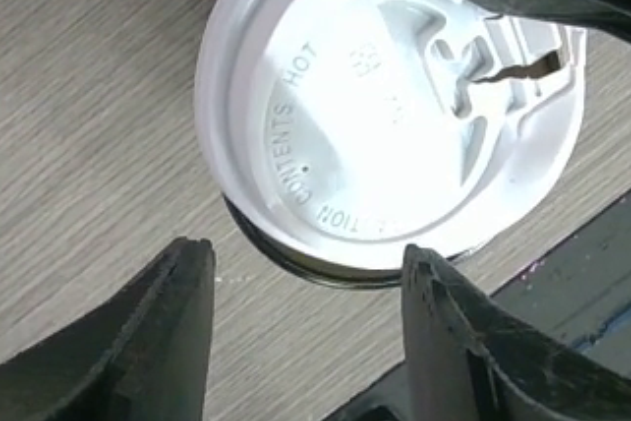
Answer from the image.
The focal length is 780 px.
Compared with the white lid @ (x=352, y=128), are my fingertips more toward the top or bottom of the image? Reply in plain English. The fingertips are closer to the bottom edge than the white lid @ (x=352, y=128).
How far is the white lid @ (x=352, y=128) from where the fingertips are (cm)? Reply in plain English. The white lid is located 3.4 centimetres from the end effector's fingertips.
